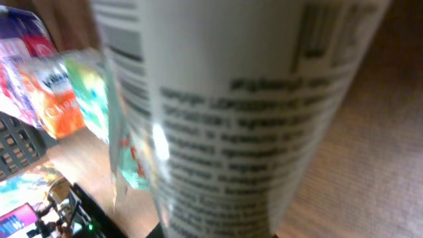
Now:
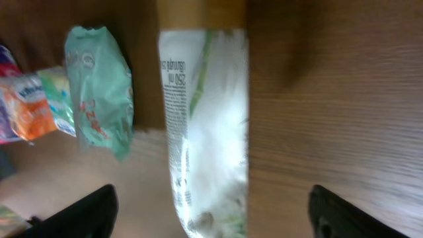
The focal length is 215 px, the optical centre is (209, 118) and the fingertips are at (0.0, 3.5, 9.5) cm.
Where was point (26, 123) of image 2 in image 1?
[53, 119]
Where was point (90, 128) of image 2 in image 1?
[133, 172]
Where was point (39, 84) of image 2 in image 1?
[66, 71]
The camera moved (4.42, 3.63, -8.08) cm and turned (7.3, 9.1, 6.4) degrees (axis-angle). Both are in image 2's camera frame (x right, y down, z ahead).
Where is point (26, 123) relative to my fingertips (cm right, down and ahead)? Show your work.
Same point in image 1: (53, 119)
Lens distortion: small
With the camera's turn undone = (53, 119) rotated by (-7.3, -9.1, -6.4) degrees = (-7, 171)
Parallax in y = 171 - 123 = 48 px
Pixels from centre = 171 - 118 = 53 px
Depth = (focal length * move down - pixels from centre * move ahead) / parallax = (215 * 3.63 - 53 * (-8.08)) / 48 = (780.45 - (-428.24)) / 48 = 1208.69 / 48 = 25.2 cm
Right of the camera: about -21.8 cm
Down from the camera: about 0.6 cm
From the fingertips = (right, down, depth) - fingertips = (-21.8, 0.6, 25.2) - (0.0, 3.5, 9.5) = (-21.8, -2.9, 15.7) cm
Between the fingers? no
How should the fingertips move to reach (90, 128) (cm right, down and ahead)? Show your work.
Same point in image 1: (133, 172)
Lens distortion: small
With the camera's turn undone = (133, 172) rotated by (-7.3, -9.1, -6.4) degrees = (96, 219)
Parallax in y = 219 - 128 = 91 px
Pixels from centre = 219 - 118 = 101 px
Depth = (focal length * move down - pixels from centre * move ahead) / parallax = (215 * 3.63 - 101 * (-8.08)) / 91 = (780.45 - (-816.08)) / 91 = 1596.53 / 91 = 17.5 cm
Right of the camera = (x - centre x) * depth / focal length = (90 - 209) * 17.5 / 215 = -9.7 cm
Down from the camera = (y - centre y) * depth / focal length = (128 - 118) * 17.5 / 215 = 0.8 cm
From the fingertips = (right, down, depth) - fingertips = (-9.7, 0.8, 17.5) - (0.0, 3.5, 9.5) = (-9.7, -2.7, 8.0) cm
Between the fingers? no
